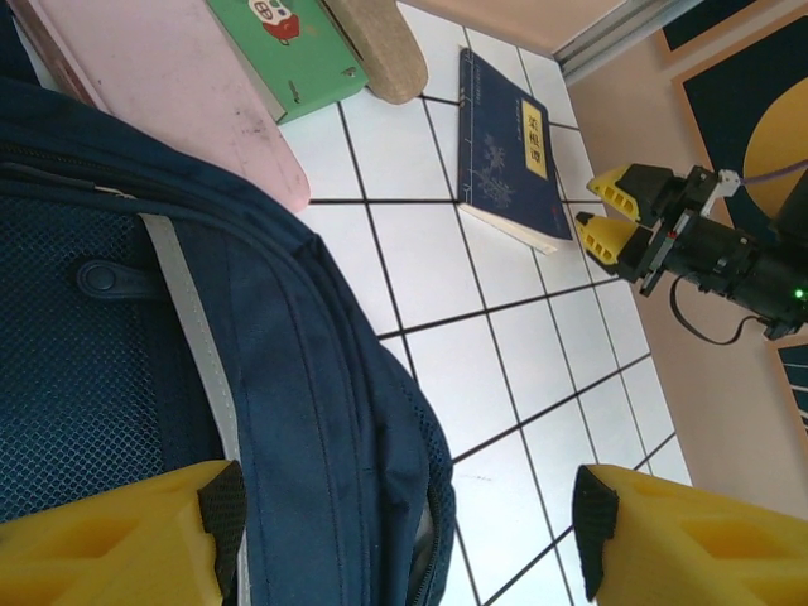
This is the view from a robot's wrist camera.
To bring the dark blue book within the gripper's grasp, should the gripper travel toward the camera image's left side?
No.

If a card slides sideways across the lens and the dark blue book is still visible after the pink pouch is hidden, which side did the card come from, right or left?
Left.

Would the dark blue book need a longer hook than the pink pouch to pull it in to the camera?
Yes.

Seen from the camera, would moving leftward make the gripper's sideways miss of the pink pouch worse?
No.

